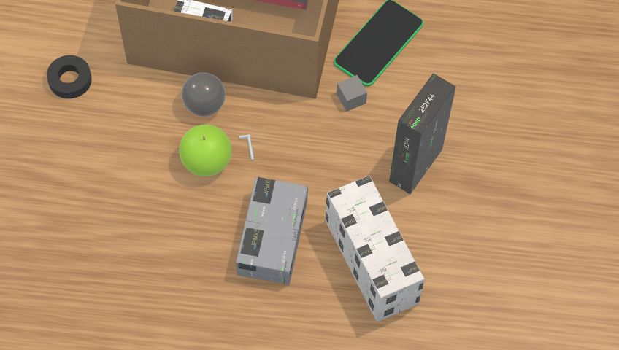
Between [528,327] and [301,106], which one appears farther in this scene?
[301,106]

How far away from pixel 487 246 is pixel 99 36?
0.689m

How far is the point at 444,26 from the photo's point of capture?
7.322ft

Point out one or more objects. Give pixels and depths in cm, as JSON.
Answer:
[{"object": "cube", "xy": [351, 92], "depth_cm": 213.8}]

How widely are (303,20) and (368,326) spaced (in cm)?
51.9

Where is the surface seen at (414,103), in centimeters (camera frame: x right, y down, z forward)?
(14.5, -9.9, 194.6)

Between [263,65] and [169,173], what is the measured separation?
0.216 m

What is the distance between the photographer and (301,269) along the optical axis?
204.8 cm

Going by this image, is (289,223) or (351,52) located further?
(351,52)

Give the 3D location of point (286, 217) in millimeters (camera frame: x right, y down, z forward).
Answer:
(-33, 61, 2029)

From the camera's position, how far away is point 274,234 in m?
2.017

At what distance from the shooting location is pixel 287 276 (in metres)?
2.009

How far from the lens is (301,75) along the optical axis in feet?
6.942

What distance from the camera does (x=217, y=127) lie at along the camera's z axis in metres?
2.081

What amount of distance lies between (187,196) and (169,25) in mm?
255

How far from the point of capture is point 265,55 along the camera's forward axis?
2.085 metres

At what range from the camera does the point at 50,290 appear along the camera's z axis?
202.9 centimetres
